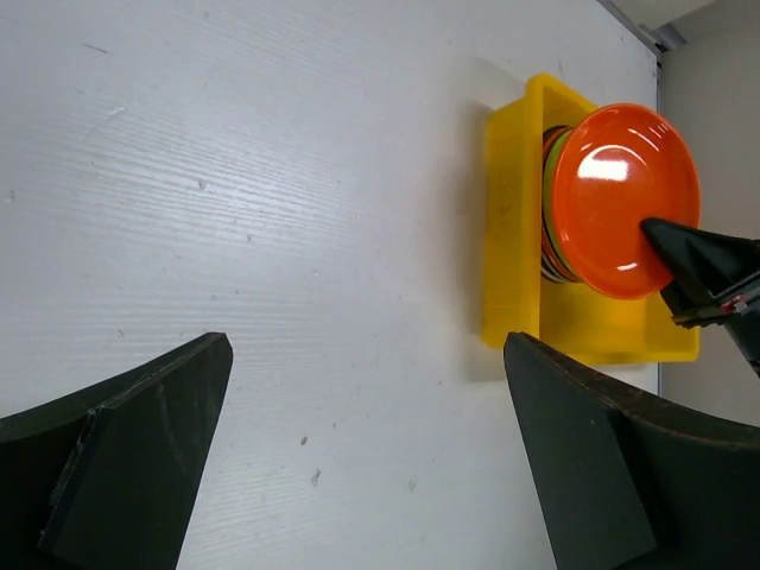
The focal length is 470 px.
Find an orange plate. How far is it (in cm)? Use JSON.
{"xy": [626, 171], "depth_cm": 38.3}
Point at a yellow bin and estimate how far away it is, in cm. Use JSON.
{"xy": [597, 329], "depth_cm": 54.1}
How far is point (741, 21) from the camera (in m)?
0.667
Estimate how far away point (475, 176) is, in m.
0.417
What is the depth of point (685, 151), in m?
0.380
